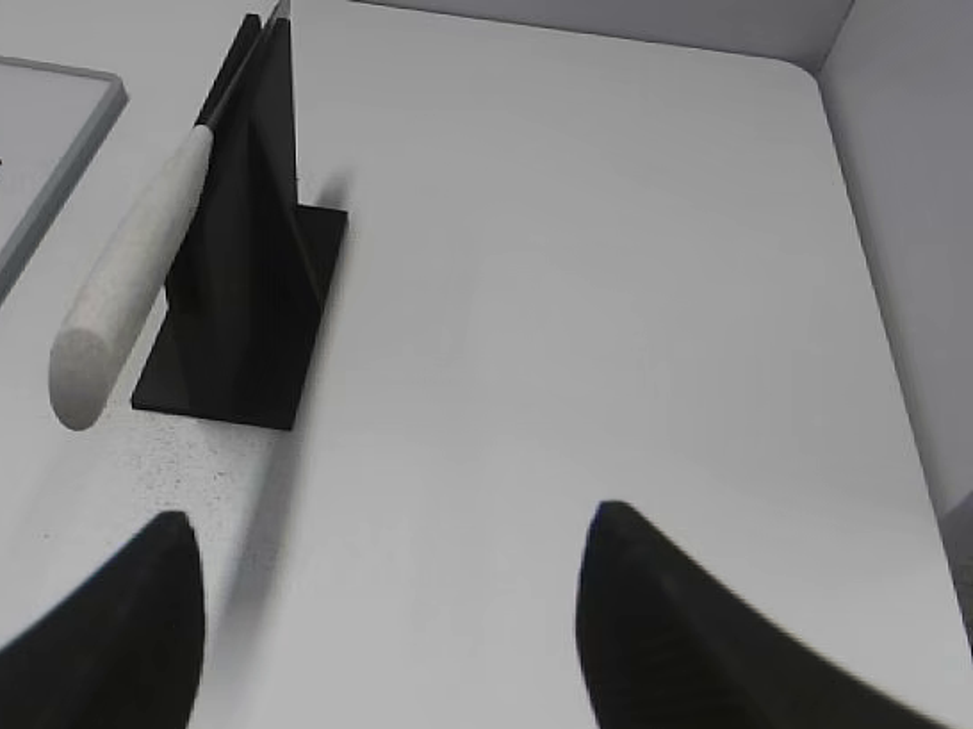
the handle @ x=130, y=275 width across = 2.0 centimeters
